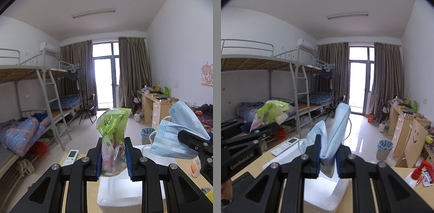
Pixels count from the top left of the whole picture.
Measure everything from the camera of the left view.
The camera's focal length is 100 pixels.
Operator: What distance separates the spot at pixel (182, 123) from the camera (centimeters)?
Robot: 12.4 centimeters
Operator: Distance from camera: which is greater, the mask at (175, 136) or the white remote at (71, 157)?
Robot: the white remote
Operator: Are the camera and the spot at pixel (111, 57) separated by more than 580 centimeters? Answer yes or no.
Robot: no
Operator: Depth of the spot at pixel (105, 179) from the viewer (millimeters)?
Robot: 158 millimeters
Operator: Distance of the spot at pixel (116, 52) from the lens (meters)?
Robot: 3.317 meters
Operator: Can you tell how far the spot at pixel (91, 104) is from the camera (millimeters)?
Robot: 3291 millimeters
